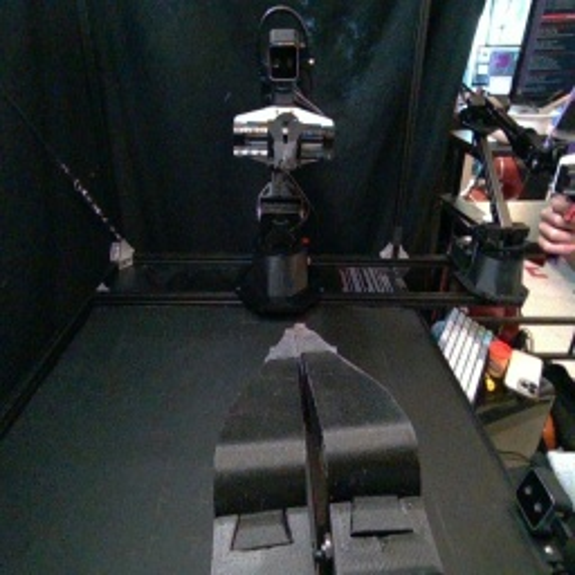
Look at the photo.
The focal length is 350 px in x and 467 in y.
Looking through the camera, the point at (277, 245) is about 86 cm away.
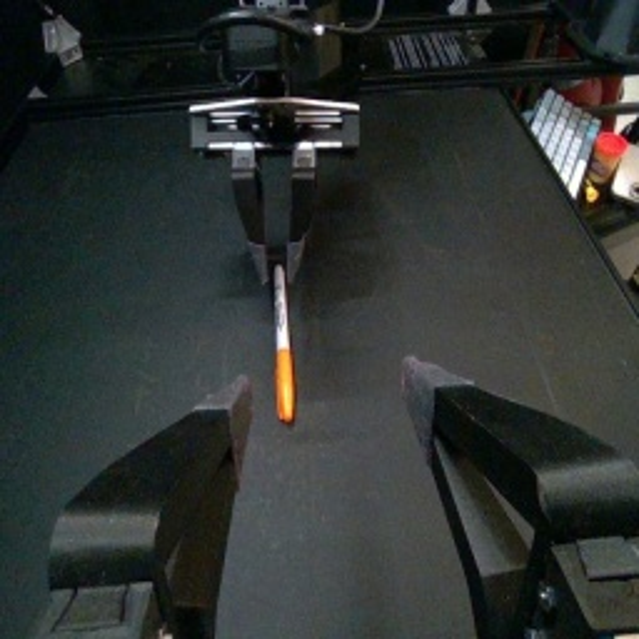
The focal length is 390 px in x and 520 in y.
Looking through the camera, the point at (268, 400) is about 36 cm away.
